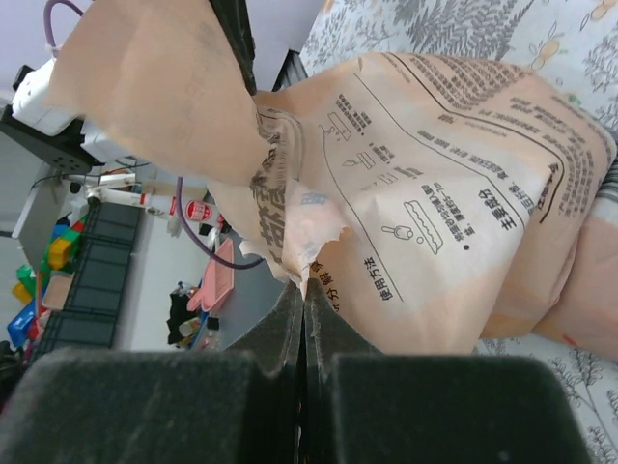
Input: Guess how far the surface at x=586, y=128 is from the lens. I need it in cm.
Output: Roughly 18.3 cm.
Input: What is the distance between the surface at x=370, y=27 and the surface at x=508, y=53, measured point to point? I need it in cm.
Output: Roughly 25.4 cm.
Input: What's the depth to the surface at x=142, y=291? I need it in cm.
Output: Roughly 257.5 cm.
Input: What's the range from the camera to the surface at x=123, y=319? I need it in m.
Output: Roughly 2.395 m.
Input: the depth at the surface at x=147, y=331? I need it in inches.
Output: Roughly 95.1 in.
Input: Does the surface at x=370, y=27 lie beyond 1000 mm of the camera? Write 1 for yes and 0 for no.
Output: 0
